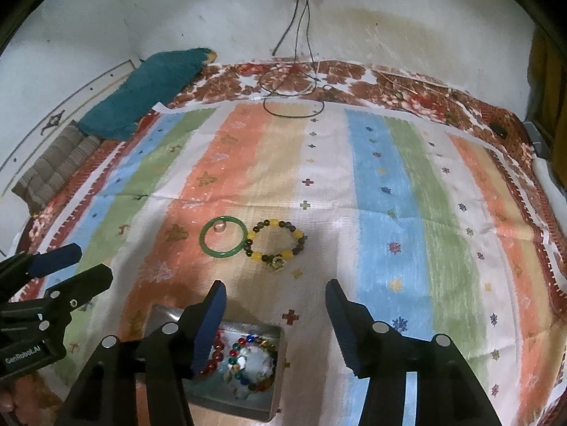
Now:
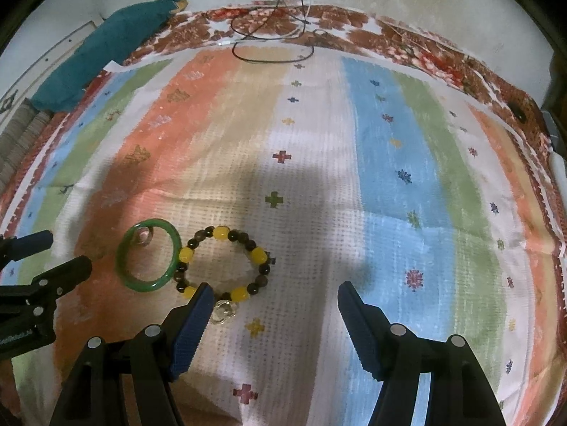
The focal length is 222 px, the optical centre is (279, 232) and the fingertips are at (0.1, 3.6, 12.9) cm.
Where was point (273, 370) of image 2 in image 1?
[309, 298]
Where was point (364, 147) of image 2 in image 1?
[359, 174]
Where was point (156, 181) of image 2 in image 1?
[224, 195]
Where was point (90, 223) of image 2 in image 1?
[173, 218]
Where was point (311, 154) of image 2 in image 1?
[326, 180]
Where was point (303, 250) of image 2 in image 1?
[323, 230]
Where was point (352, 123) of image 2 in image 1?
[351, 159]
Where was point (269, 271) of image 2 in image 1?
[304, 242]
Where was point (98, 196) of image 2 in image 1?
[178, 202]
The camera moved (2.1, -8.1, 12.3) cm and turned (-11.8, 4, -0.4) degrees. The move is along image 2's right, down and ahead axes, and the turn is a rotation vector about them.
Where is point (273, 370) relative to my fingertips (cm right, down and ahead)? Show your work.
Same point in image 1: (309, 298)
Lens distortion: too large to triangulate
Depth by eye ≈ 14.6 cm
Right of the camera ≈ -0.4 cm
Down from the camera ≈ 10.5 cm
From the fingertips = (right, down, depth) - fingertips = (-0.4, 10.5, 14.6) - (0.1, 3.6, 12.9) = (-0.5, 6.9, 1.7) cm
Would closing now pinch that exact spot? no
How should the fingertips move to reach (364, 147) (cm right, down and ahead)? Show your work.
Same point in image 1: (359, 174)
Lens distortion: too large to triangulate
Depth by eye ≈ 23.2 cm
Right of the camera ≈ 10.0 cm
Down from the camera ≈ -9.9 cm
From the fingertips = (right, down, depth) - fingertips = (10.0, -9.9, 23.2) - (0.1, 3.6, 12.9) = (9.9, -13.5, 10.3) cm
Would closing now pinch that exact spot? no
